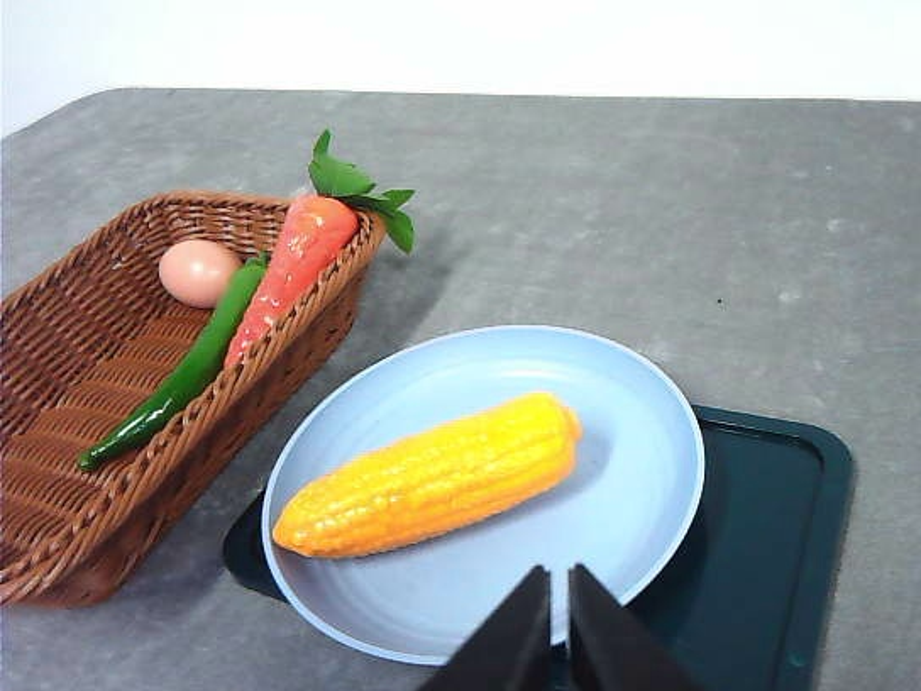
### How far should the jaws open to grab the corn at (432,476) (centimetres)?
4

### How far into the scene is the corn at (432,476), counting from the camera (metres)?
0.32

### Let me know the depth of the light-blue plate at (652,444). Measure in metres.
0.36

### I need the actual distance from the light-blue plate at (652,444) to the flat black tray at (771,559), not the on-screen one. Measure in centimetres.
8

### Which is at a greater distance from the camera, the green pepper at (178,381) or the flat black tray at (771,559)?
green pepper

